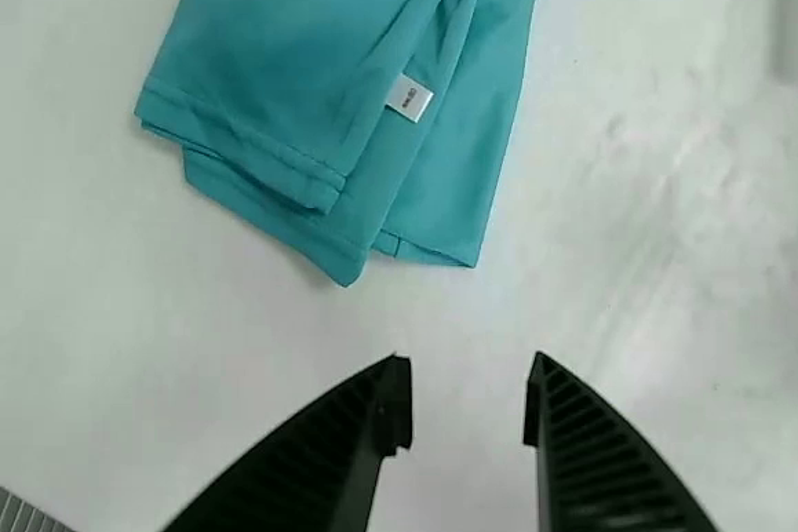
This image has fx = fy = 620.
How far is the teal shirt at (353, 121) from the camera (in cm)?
26.8
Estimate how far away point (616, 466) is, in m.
0.10
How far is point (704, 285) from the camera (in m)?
0.25
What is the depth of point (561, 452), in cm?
10.1
